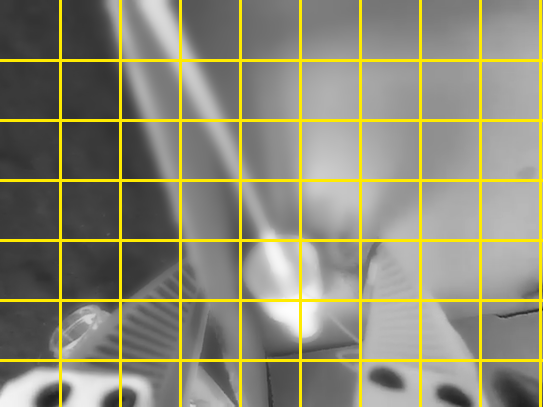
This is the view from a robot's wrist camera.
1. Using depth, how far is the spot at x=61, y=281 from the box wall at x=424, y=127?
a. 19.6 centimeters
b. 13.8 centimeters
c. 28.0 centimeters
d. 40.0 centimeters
b
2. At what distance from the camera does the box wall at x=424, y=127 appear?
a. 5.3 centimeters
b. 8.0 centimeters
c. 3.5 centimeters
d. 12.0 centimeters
d
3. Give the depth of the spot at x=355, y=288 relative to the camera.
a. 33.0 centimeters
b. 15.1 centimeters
b
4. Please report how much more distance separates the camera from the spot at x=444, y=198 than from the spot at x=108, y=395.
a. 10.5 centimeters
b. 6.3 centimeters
b
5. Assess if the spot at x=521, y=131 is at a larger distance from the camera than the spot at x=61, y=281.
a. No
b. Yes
a
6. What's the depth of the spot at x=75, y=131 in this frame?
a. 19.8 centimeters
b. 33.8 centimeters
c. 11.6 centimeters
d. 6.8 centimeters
c
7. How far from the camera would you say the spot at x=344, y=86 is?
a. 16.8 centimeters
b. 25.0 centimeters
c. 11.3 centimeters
c
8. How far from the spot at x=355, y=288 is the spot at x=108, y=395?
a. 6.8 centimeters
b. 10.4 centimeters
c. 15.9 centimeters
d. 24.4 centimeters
b
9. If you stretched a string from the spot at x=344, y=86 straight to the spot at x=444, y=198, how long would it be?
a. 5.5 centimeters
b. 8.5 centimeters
a
